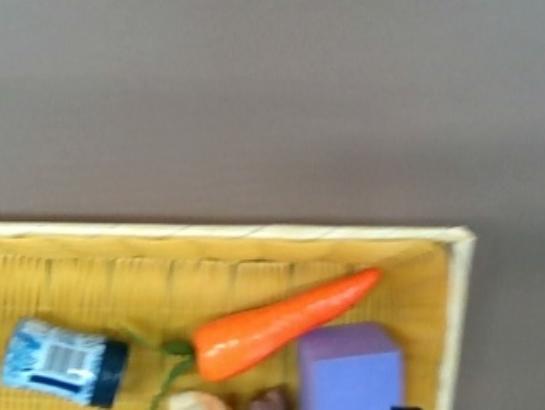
The real-world distance between point column 540, row 185 and point column 130, row 369 is approximately 331 mm.
In camera coordinates, point column 182, row 246 has a depth of 436 mm.
The camera depth at point column 132, row 38 is 455 mm.
